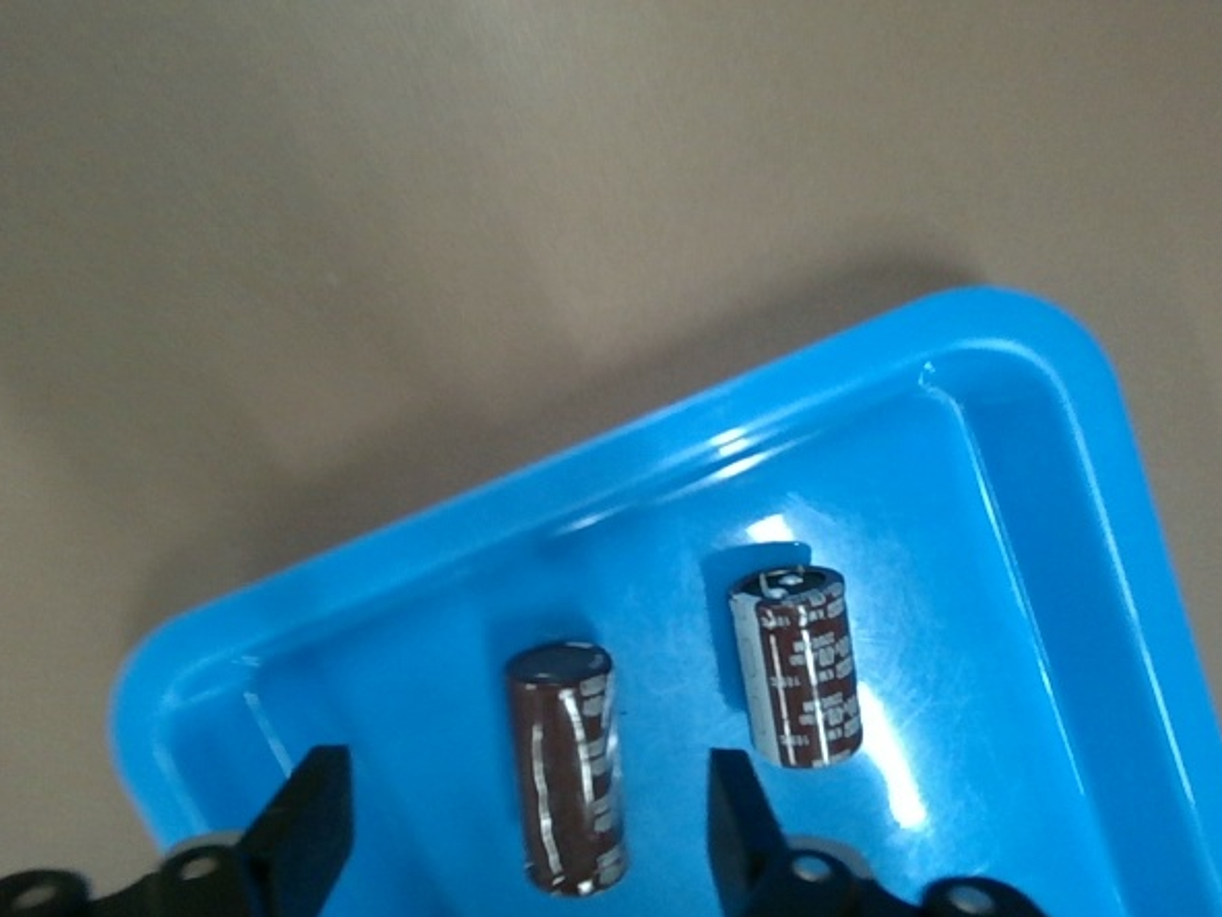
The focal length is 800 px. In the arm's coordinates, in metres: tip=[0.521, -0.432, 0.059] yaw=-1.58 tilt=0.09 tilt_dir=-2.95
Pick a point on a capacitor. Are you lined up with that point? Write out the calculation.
Capacitor: pixel (560, 682)
Where the gripper would land: (534, 731)
Error right in the picture ~ 0.007 m
Error up in the picture ~ 0.012 m
Picture right, in the arm's axes = (cos(yaw), sin(yaw)) = (cos(-1.58), sin(-1.58)) = (-0.009, -1.000)
Picture up, in the arm's axes = (-sin(yaw), cos(yaw)) = (1.000, -0.009)
Move = error right * picture right + error up * picture up = 0.007 * (-0.009, -1.000) + 0.012 * (1.000, -0.009) = (0.012, -0.007) m
Goal = tip + move = (0.521, -0.432) + (0.012, -0.007) = (0.533, -0.439) m
Distance to move = sqrt(0.012**2 + (-0.007)**2) = 0.014 m
Lined up (within 0.02 m)? 0.014 < 0.02, so yes
